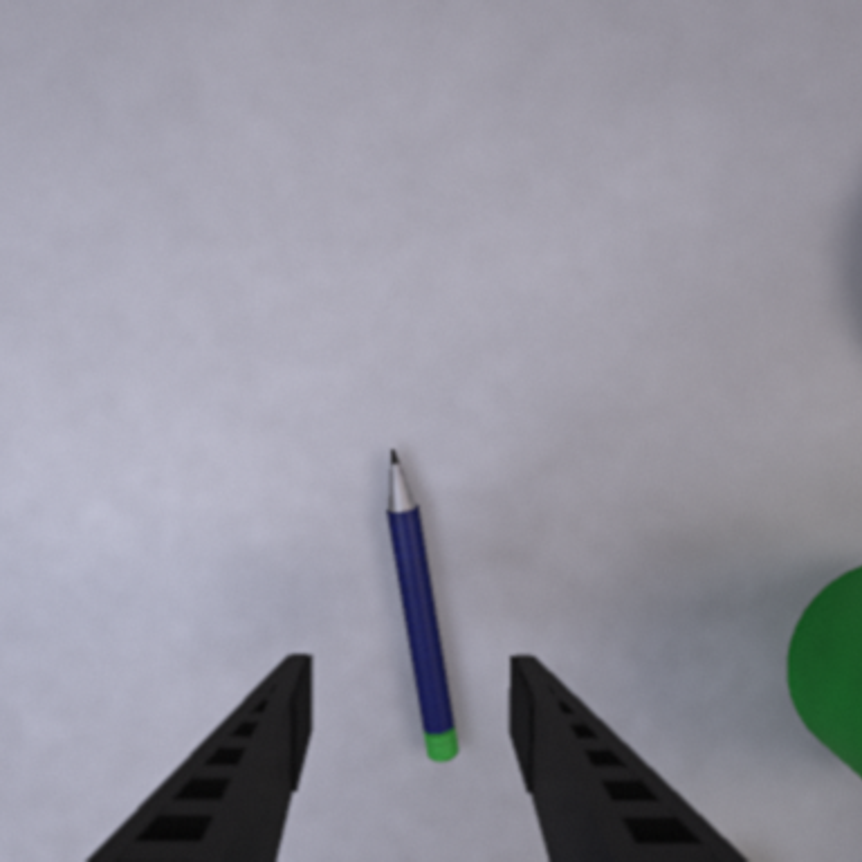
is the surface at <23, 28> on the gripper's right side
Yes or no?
no
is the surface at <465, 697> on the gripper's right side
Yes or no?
yes
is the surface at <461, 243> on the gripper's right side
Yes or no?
yes
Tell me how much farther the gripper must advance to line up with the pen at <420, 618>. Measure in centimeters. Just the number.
5.4
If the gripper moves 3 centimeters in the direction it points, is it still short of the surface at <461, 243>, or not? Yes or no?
yes
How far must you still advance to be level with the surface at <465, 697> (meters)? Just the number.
0.064
